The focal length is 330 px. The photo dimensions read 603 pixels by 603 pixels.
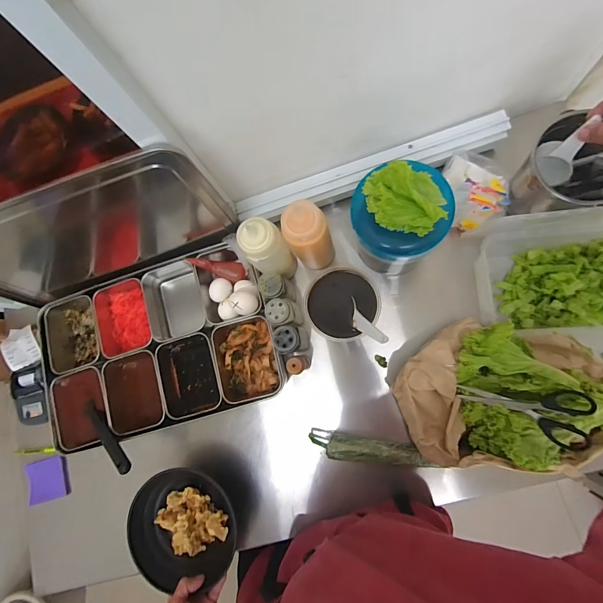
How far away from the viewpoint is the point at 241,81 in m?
0.431

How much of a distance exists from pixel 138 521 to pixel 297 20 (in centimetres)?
76.0

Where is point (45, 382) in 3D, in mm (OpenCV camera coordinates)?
(-483, 154, 621)

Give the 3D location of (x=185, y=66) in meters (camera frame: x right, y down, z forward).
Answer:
(-0.132, -0.266, 0.373)

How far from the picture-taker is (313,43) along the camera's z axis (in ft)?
1.419

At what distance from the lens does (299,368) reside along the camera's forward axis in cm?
51.9

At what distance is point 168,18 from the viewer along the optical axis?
1.082 feet

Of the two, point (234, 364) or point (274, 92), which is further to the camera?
point (234, 364)

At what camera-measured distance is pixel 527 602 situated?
0.212m

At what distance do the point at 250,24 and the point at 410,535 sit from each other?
0.594 meters

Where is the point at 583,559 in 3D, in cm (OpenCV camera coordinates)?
(19.1, 17.5, 22.3)

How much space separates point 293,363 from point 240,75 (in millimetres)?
405

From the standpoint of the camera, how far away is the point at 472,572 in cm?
25.7

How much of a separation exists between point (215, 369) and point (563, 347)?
537 millimetres

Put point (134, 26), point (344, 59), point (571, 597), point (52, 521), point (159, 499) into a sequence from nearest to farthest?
point (571, 597) < point (134, 26) < point (344, 59) < point (159, 499) < point (52, 521)

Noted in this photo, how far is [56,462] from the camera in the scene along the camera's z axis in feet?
2.086

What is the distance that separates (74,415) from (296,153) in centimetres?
61.3

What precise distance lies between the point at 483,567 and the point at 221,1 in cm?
58.5

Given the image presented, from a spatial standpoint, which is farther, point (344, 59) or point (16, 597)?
point (16, 597)

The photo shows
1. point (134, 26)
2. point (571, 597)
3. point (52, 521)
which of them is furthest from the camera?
point (52, 521)

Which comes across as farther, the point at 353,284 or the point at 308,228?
the point at 353,284

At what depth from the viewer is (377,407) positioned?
917 millimetres

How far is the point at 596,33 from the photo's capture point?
48.0 centimetres
